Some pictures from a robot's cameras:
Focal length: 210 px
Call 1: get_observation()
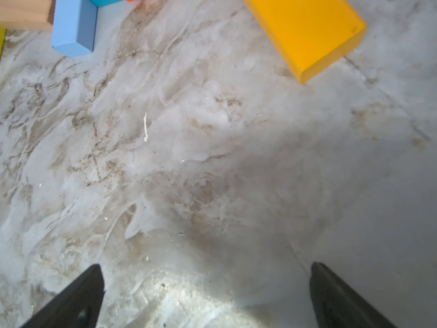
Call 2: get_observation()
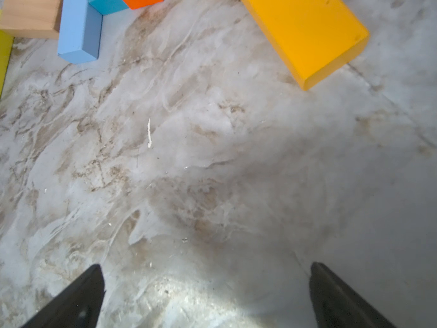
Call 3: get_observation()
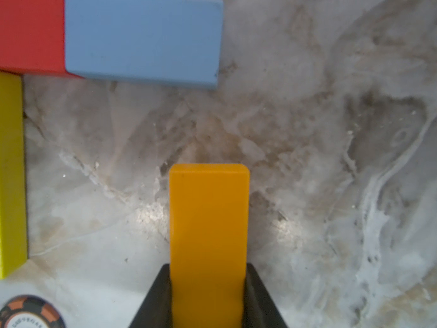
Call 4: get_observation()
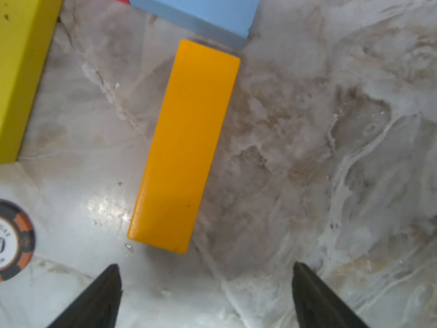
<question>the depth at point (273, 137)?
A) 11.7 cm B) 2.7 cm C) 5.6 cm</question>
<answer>A)</answer>
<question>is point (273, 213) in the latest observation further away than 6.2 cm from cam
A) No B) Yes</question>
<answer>B)</answer>
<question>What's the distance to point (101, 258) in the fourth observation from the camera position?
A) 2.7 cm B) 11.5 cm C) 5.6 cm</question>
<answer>B)</answer>
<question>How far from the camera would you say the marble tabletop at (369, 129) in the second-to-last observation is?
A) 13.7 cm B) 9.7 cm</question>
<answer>B)</answer>
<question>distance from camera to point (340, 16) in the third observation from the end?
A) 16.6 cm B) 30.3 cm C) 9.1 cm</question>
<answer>C)</answer>
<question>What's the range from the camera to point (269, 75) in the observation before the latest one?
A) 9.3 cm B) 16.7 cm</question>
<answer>A)</answer>
